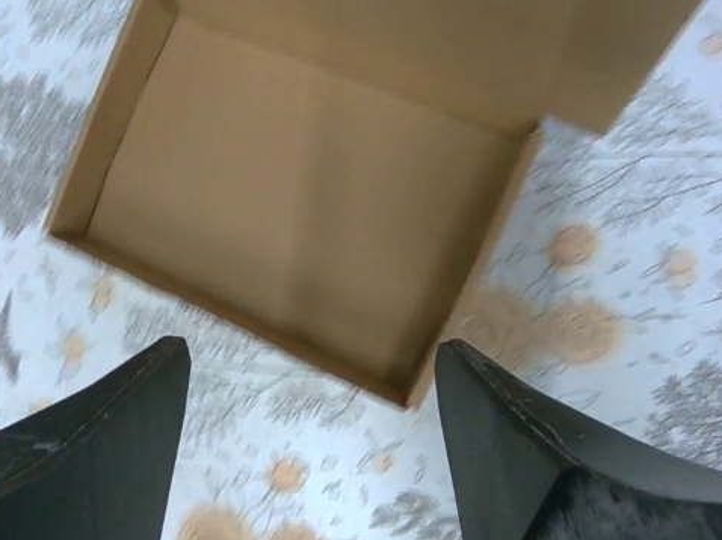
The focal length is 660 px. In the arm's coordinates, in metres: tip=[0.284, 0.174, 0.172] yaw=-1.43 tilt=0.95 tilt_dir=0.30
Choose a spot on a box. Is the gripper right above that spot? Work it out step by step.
Box: pixel (358, 41)
Spot straight below the gripper: (395, 328)
Offset right in the image ≈ -0.009 m
Offset up in the image ≈ 0.127 m
Image right, in the arm's axes = (cos(yaw), sin(yaw)) = (cos(-1.43), sin(-1.43)) = (0.140, -0.990)
Image up, in the arm's axes = (-sin(yaw), cos(yaw)) = (0.990, 0.140)
Move = offset right × image right + offset up × image up = -0.009 × (0.140, -0.990) + 0.127 × (0.990, 0.140) = (0.124, 0.027) m
Target = tip + move = (0.284, 0.174) + (0.124, 0.027) = (0.408, 0.201) m
Distance to move = √(0.124² + 0.027²) = 0.127 m
Lined up (within 0.02 m)? 0.127 ≥ 0.02, so no
